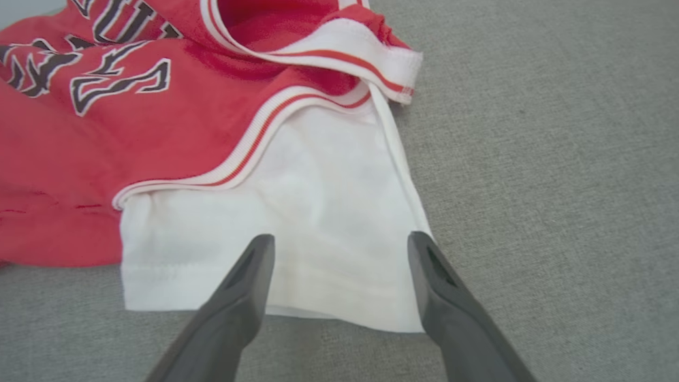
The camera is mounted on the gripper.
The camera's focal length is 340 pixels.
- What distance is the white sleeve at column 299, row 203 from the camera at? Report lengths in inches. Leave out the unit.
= 5.8
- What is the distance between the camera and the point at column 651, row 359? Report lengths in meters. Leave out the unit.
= 0.118
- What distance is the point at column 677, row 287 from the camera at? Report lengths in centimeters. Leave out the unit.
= 12.7
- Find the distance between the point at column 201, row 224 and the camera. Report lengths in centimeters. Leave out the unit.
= 13.6
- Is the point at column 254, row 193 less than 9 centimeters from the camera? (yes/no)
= No.
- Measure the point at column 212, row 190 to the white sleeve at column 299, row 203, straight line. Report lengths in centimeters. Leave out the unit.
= 4.0
